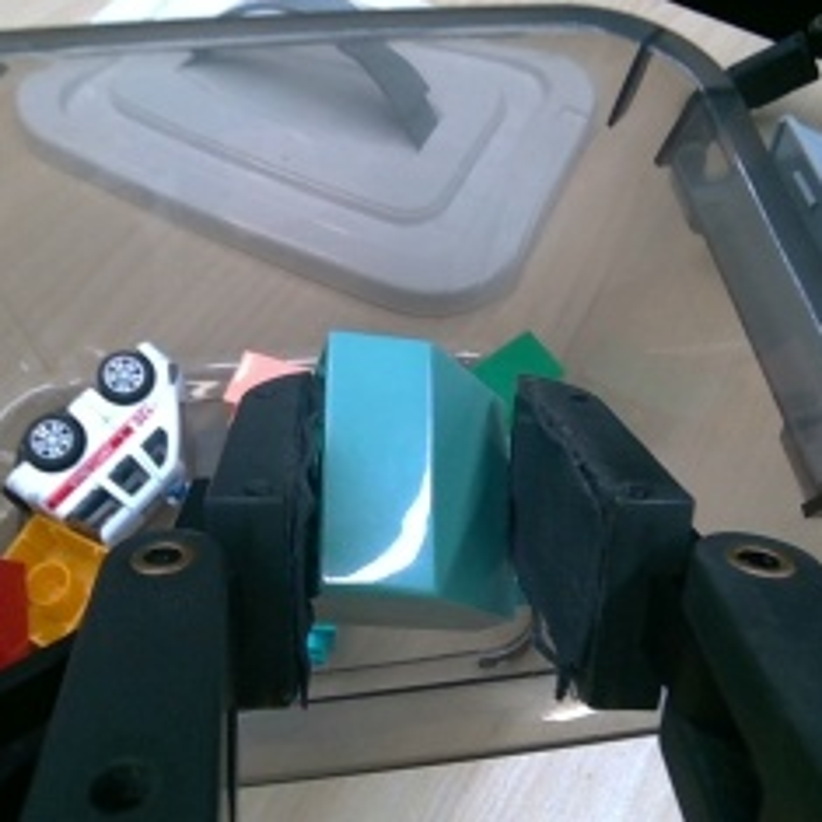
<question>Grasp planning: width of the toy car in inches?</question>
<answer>2.1 inches</answer>
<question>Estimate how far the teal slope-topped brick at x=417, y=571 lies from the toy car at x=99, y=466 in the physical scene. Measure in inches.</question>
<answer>6.2 inches</answer>
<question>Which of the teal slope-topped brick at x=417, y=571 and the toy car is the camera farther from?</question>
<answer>The toy car</answer>
